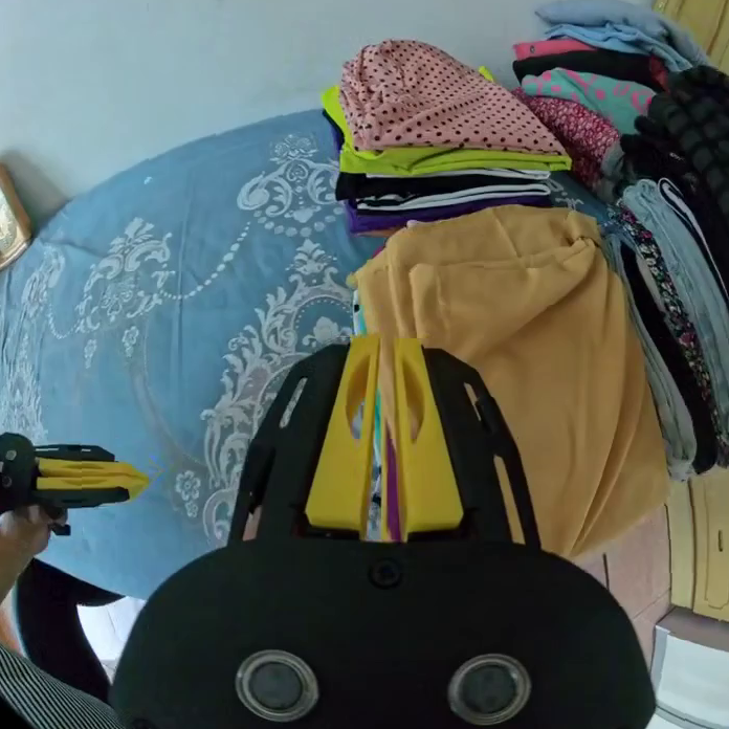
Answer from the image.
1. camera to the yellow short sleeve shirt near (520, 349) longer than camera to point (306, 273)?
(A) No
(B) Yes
A
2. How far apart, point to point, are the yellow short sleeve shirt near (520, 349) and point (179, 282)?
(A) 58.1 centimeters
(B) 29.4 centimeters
A
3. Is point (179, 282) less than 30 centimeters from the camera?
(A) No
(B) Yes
A
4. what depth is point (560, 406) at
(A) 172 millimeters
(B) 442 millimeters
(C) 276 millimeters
C
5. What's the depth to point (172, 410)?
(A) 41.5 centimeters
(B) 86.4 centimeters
A
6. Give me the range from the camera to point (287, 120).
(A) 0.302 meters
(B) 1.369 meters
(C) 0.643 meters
C
